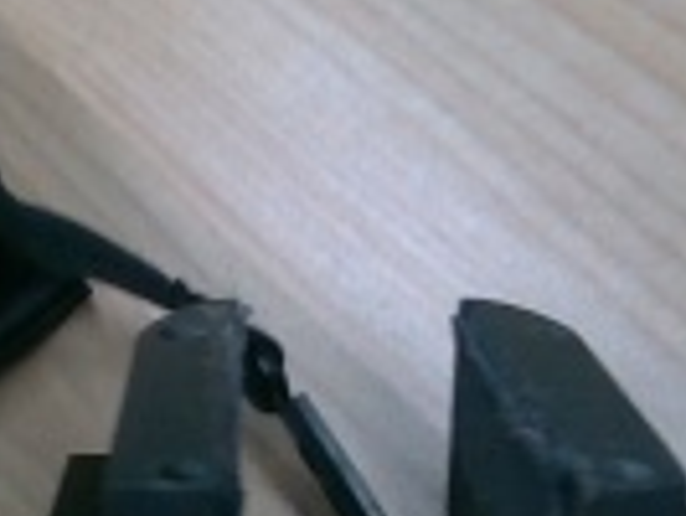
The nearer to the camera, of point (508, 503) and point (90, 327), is point (508, 503).
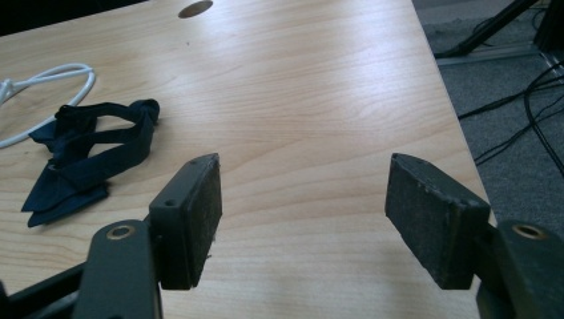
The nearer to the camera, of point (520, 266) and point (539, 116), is point (520, 266).
